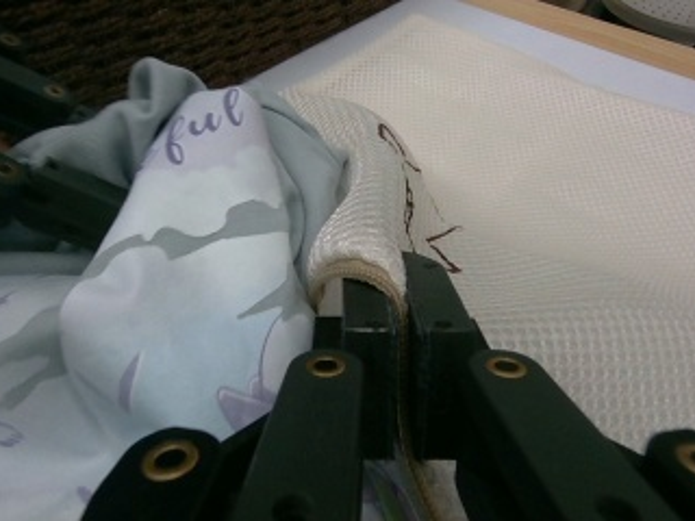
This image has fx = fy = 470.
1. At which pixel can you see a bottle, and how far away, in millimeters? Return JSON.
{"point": null, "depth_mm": null}
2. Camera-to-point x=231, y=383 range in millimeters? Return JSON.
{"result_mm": 89}
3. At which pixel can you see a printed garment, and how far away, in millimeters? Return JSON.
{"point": [159, 294], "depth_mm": 97}
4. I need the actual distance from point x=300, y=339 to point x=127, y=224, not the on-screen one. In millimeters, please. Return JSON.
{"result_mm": 50}
